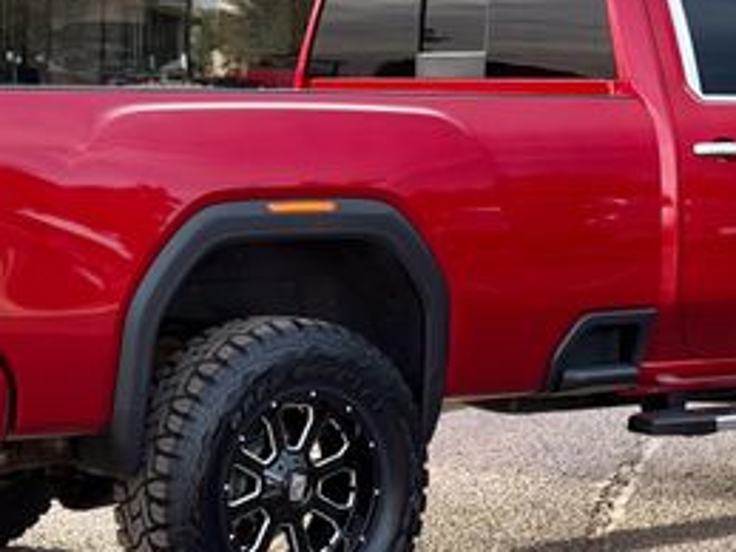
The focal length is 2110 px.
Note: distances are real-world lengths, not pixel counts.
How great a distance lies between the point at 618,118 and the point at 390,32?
137cm

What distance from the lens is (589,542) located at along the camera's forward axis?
6969 millimetres

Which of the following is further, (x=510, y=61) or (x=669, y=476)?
(x=669, y=476)

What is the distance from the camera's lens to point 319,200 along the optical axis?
216 inches

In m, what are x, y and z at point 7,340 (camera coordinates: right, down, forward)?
(-0.85, 0.15, 5.02)

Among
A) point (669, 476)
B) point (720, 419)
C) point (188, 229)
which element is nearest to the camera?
point (188, 229)

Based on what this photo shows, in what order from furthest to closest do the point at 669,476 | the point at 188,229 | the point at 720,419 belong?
the point at 669,476, the point at 720,419, the point at 188,229

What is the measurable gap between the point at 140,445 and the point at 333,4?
2.62m

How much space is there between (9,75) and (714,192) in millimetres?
25513

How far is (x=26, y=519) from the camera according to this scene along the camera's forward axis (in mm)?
6590

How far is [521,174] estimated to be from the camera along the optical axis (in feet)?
19.1

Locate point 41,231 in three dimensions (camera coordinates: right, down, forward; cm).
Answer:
(-78, -11, 504)

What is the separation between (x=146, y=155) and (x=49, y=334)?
496 millimetres

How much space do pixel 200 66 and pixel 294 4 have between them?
5.37ft

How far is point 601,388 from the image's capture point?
6189 millimetres

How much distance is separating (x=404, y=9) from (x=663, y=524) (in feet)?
6.46

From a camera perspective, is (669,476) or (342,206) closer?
(342,206)

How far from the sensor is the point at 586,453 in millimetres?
8610

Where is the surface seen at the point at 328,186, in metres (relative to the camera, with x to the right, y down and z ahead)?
(-0.10, -0.23, 5.49)

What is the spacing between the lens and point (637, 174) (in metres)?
6.05

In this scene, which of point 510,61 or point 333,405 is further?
point 510,61

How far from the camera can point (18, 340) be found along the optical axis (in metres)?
5.04

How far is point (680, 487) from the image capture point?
792cm
